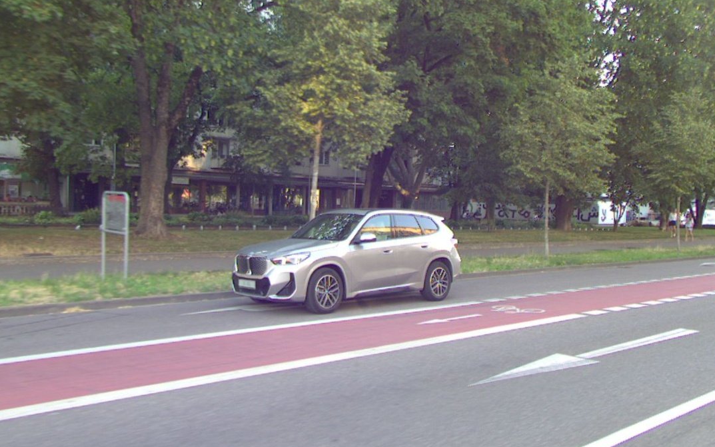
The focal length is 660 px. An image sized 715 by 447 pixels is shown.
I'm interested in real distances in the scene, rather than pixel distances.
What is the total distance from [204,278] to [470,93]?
38.2 ft

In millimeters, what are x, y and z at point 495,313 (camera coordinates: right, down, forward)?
(2080, 1315, 10180)

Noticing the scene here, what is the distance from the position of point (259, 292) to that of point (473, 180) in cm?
2359

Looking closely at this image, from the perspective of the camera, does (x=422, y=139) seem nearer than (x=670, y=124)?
Yes

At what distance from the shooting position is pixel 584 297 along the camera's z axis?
40.5 feet

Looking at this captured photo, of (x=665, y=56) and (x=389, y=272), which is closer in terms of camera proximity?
(x=389, y=272)

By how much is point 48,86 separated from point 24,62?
0.67 meters

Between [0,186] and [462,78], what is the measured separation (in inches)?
1403

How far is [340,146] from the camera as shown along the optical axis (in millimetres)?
14553

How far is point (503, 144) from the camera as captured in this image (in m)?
25.0

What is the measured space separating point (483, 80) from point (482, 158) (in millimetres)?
12487

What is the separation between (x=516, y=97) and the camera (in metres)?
25.6

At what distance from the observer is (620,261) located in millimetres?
22214

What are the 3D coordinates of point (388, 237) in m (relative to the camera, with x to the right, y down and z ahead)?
(0.52, 0.23, 11.23)

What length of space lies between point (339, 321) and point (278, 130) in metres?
7.11

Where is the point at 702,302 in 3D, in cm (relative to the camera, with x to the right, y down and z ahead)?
(602, 133, 1196)

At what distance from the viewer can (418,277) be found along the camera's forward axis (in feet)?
38.2

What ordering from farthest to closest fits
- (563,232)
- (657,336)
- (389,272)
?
(563,232) > (389,272) > (657,336)

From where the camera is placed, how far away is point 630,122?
101 feet

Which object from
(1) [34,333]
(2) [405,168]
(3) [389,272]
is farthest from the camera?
(2) [405,168]

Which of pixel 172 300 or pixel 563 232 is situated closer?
pixel 172 300

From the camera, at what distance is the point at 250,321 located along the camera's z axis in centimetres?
904

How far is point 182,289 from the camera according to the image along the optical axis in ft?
38.1
